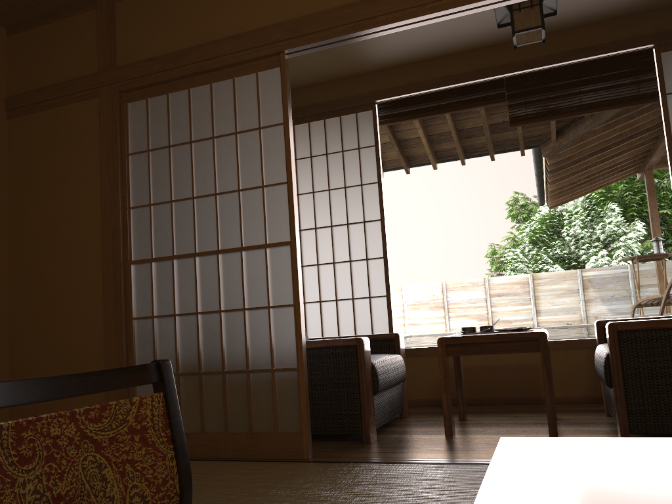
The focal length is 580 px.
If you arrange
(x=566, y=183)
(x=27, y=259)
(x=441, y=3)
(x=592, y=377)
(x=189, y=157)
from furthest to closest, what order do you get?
(x=566, y=183), (x=189, y=157), (x=592, y=377), (x=27, y=259), (x=441, y=3)

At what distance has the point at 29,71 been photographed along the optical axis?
341 cm

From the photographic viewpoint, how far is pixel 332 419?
2.96m

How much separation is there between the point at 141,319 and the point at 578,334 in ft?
15.7

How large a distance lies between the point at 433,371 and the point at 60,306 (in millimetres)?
2451

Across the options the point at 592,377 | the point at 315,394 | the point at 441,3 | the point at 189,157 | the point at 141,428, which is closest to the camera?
the point at 141,428

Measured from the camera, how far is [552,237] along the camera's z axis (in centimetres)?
1436

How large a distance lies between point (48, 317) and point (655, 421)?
10.0ft

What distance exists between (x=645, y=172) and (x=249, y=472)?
739 centimetres

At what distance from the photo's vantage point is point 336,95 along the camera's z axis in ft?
14.9

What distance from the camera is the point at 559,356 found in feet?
12.6

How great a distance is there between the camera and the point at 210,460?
2.76 metres

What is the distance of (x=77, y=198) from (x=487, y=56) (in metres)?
2.91

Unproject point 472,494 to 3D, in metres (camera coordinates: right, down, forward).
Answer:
(0.46, 0.77, 1.95)

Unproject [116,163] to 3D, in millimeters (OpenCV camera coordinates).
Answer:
(-1177, -536, 3120)

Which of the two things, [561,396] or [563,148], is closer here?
[561,396]

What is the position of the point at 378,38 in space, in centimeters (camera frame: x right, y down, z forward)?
(29, -152, 392)

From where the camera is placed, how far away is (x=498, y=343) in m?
2.93

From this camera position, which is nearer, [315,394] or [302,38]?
[302,38]

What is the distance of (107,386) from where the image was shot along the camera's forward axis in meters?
1.07

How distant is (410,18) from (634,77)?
2.10 meters

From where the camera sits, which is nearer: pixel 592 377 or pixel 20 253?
pixel 20 253

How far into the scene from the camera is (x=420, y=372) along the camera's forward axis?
4.16m
